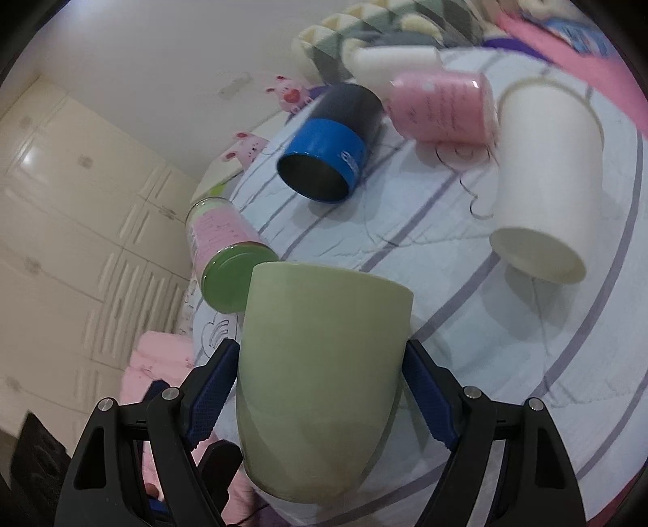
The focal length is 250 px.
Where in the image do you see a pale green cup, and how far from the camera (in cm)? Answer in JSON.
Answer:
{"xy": [320, 373], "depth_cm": 8.3}

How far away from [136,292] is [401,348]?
70.58 inches

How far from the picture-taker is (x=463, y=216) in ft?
0.438

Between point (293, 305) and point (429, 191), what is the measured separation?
0.130 meters

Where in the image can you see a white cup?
(547, 195)

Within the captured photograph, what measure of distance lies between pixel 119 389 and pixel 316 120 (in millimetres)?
1867

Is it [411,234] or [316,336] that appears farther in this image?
[411,234]

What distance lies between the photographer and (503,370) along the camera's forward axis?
8.9cm

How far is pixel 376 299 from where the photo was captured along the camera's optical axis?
0.292 feet

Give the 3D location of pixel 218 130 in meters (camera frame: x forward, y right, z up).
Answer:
(1.290, -0.644, 0.932)

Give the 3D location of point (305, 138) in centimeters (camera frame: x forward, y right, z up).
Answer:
(16.5, -1.1, 10.4)

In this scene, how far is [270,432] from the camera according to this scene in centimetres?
8.2

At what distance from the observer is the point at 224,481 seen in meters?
0.078

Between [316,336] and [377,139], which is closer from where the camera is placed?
[316,336]

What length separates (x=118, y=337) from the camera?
1219 mm

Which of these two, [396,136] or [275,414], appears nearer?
[275,414]

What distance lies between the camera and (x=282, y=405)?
83 mm

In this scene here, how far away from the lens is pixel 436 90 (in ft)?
0.382

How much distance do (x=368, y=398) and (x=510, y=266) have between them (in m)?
0.100
